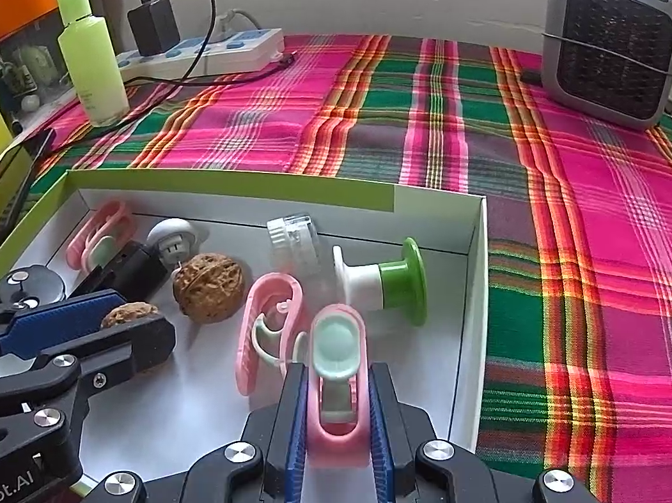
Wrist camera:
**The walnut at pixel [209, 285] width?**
3.0 cm

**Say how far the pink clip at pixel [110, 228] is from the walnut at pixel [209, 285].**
8.7 cm

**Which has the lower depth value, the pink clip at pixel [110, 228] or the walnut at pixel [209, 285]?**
the walnut

